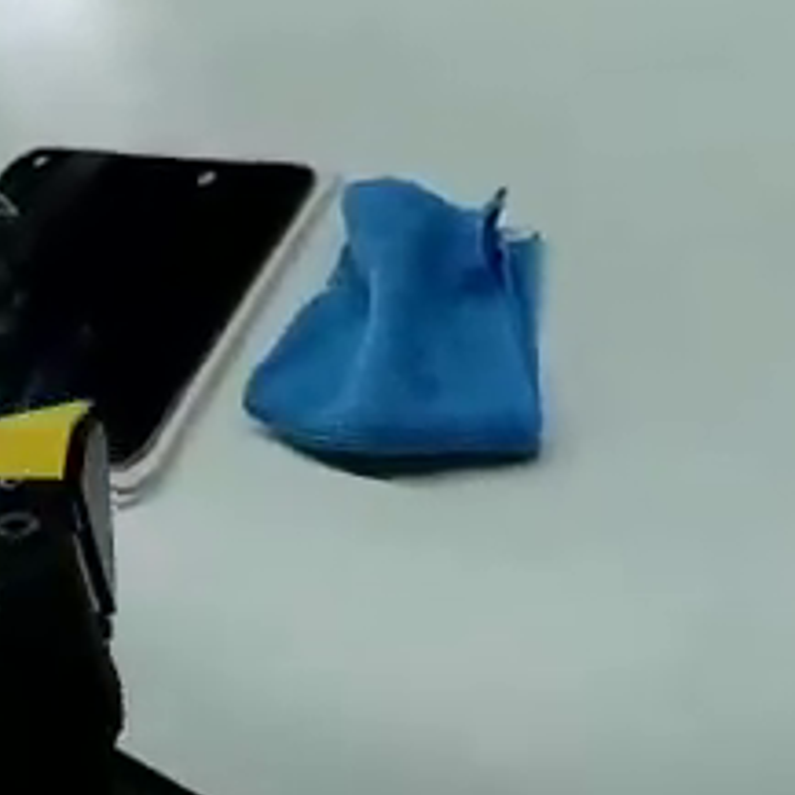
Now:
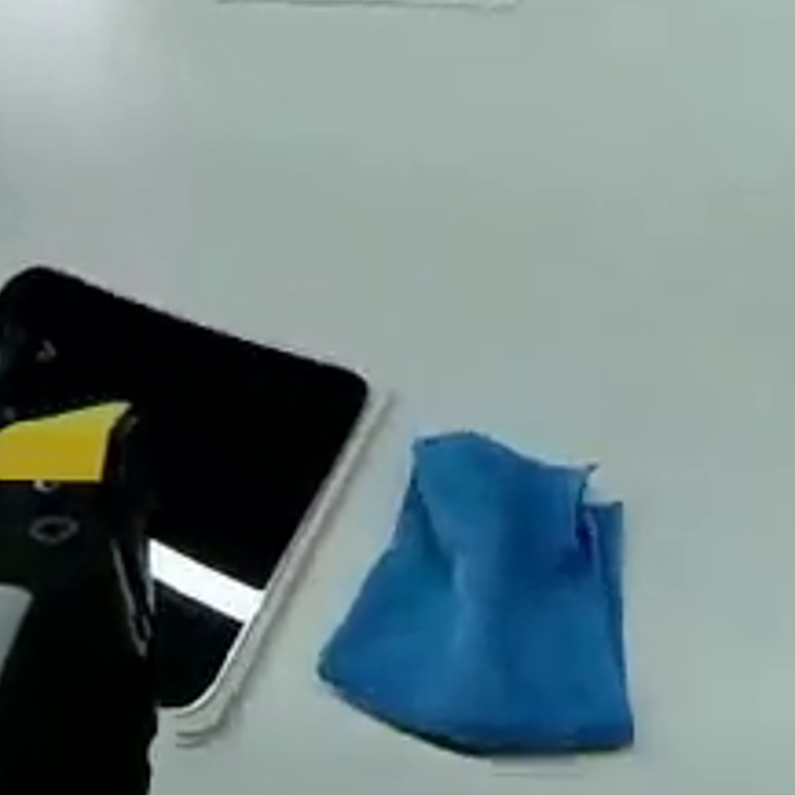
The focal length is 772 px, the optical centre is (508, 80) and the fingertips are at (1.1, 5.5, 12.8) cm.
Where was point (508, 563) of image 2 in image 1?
[417, 283]
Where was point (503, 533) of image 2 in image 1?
[414, 256]
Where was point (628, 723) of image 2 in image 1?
[535, 426]
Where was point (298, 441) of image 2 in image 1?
[246, 229]
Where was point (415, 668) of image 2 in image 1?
[329, 388]
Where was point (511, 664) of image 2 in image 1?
[419, 375]
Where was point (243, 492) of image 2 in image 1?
[191, 279]
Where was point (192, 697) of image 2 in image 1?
[135, 452]
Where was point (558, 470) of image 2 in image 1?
[470, 199]
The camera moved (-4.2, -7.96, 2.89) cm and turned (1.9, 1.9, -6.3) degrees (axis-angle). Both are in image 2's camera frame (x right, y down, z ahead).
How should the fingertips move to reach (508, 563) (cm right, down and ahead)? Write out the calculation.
Same point in image 1: (417, 283)
Lens distortion: too large to triangulate
Depth by eye ≈ 19.8 cm
Right of the camera ≈ 0.0 cm
Down from the camera ≈ 14.5 cm
From the fingertips = (right, down, depth) − fingertips = (0.0, 14.5, 19.8) − (1.1, 5.5, 12.8) = (-1.1, 9.0, 7.0) cm
Between the fingers? no
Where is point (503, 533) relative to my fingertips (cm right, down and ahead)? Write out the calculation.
Same point in image 1: (414, 256)
Lens distortion: too large to triangulate
Depth by eye ≈ 20.5 cm
Right of the camera ≈ -0.2 cm
Down from the camera ≈ 13.7 cm
From the fingertips = (right, down, depth) − fingertips = (-0.2, 13.7, 20.5) − (1.1, 5.5, 12.8) = (-1.3, 8.2, 7.7) cm
Between the fingers? no
